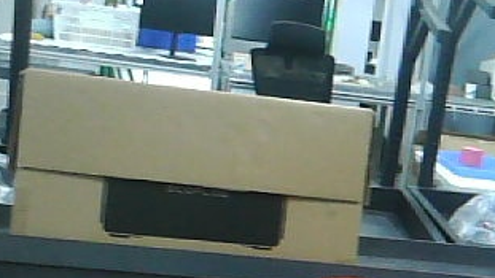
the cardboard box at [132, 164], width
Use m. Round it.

about 0.2 m

